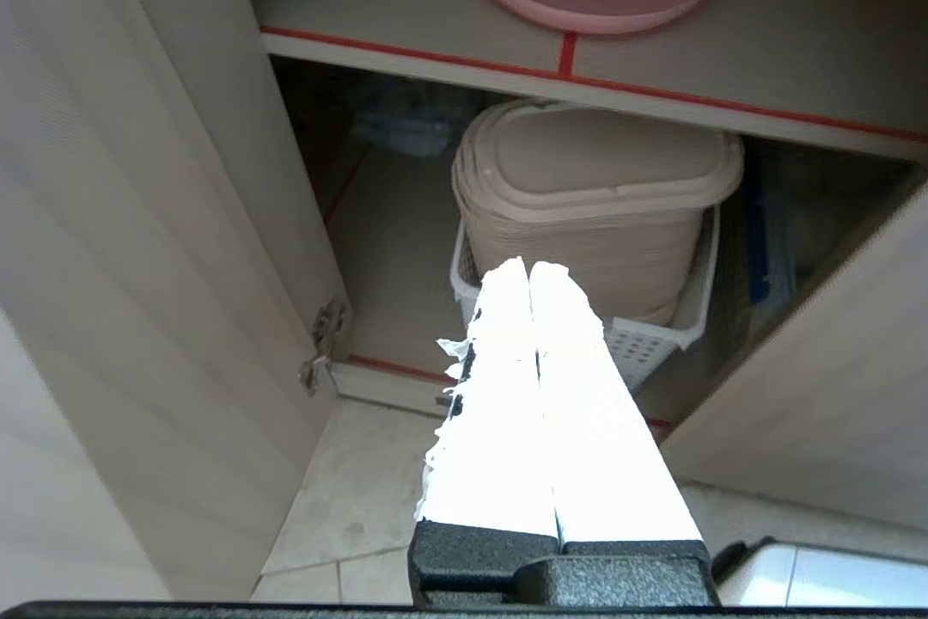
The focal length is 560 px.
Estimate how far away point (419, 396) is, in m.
0.69
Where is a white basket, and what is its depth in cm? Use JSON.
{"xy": [642, 342], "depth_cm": 57.1}
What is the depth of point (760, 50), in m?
0.41
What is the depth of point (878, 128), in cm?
38.0
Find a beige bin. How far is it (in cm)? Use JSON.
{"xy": [589, 186], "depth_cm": 46.7}
